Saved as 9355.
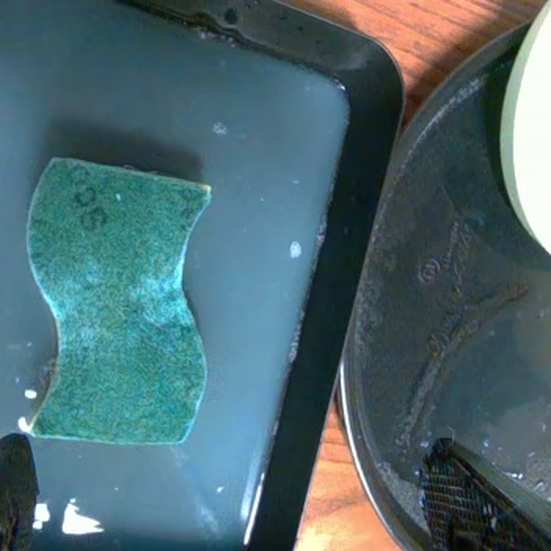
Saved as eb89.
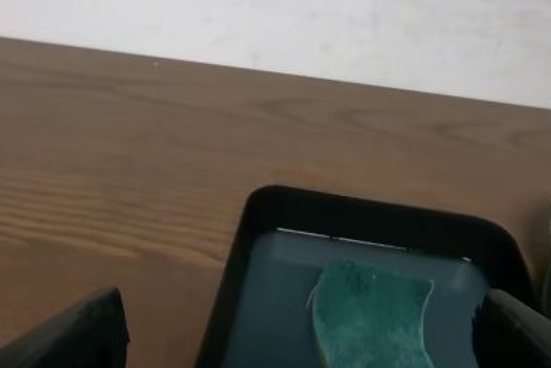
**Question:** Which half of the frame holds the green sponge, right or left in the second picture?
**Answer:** right

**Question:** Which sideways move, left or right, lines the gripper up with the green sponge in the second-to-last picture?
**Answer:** left

